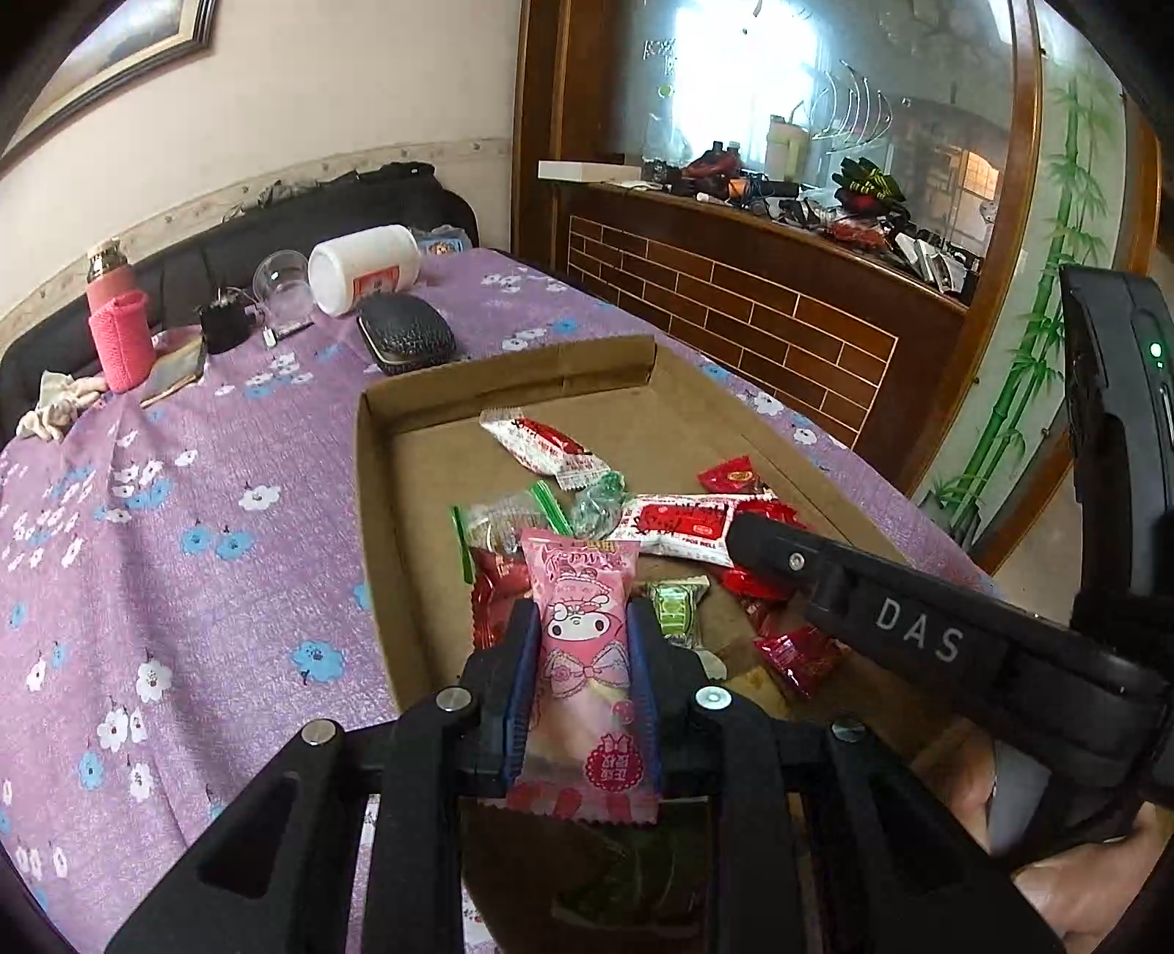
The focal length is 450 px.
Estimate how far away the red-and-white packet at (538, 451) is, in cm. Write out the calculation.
Actual span ≈ 2.6 cm
Opposite edges: (528, 469), (553, 428)
Apparent span = √((553 - 528)² + (469 - 428)²) = 48 px
Distance from the camera = focal length · actual span / apparent span = 450 · 2.6 / 48 = 24.4 cm
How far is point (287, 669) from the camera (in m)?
0.148
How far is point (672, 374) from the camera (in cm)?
30.3
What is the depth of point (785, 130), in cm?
70.7
